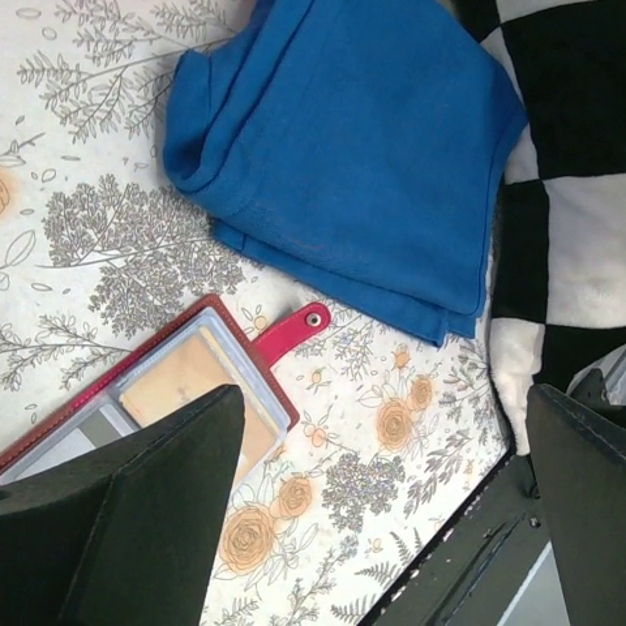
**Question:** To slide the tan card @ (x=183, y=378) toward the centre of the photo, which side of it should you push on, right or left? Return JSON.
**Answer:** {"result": "left"}

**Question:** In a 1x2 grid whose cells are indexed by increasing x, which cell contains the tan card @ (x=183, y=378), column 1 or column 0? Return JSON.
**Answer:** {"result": "column 0"}

